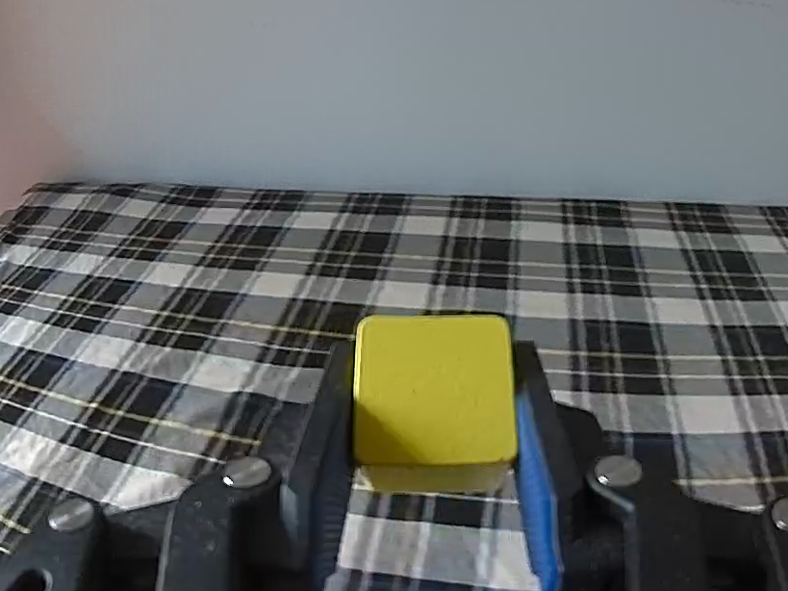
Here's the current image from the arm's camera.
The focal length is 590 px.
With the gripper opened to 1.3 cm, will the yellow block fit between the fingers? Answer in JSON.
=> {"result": false}
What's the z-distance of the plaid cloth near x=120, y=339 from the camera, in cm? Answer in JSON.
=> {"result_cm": 26.0}
